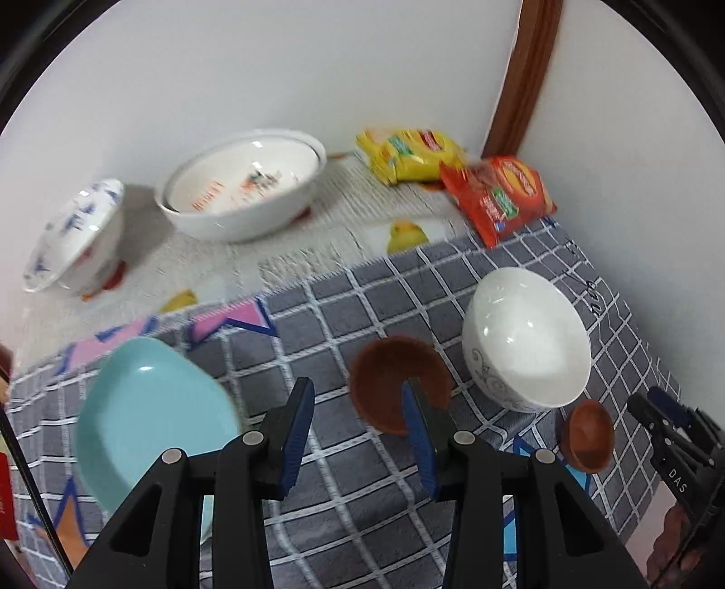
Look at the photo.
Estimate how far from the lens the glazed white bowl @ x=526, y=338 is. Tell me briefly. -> 0.224 meters, roughly.
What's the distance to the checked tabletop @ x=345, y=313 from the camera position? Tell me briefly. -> Looks like 0.241 meters.
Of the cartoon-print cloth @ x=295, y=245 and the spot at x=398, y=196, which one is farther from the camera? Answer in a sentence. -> It's the spot at x=398, y=196.
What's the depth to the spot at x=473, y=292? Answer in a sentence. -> Its depth is about 0.268 meters.
